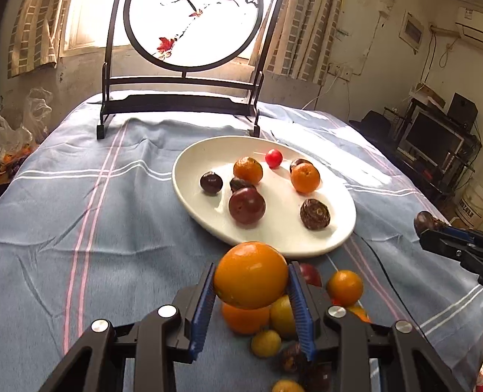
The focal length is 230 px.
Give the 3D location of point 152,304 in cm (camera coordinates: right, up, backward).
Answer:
(-7.8, -9.1, -16.9)

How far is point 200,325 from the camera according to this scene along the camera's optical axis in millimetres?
74

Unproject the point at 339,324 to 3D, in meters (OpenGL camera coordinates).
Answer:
(0.034, -0.044, -0.065)

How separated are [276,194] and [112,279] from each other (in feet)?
0.797

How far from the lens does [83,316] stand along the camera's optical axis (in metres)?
0.141

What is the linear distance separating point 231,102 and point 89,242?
44.2cm

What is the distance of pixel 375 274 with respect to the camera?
0.248 metres

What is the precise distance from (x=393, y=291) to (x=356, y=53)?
4.882 ft

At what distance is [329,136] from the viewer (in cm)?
65.6

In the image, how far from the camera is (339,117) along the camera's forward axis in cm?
136.7

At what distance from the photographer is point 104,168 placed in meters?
0.300

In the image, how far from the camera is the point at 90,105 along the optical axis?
483 millimetres

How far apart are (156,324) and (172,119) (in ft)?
1.636

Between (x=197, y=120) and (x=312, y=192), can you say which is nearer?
(x=312, y=192)

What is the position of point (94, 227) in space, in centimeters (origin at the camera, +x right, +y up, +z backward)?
(-16.6, -3.2, -21.7)

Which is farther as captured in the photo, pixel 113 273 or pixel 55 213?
pixel 55 213

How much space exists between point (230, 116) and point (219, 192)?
0.366 metres

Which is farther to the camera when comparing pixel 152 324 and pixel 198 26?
pixel 198 26

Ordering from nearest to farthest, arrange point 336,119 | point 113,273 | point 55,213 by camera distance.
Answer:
point 113,273 < point 55,213 < point 336,119

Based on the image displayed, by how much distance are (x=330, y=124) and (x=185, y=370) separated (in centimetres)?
84.1

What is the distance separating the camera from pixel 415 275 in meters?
0.248

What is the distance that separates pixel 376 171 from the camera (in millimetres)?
519

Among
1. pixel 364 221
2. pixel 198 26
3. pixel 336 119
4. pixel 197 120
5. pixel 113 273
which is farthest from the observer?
pixel 336 119
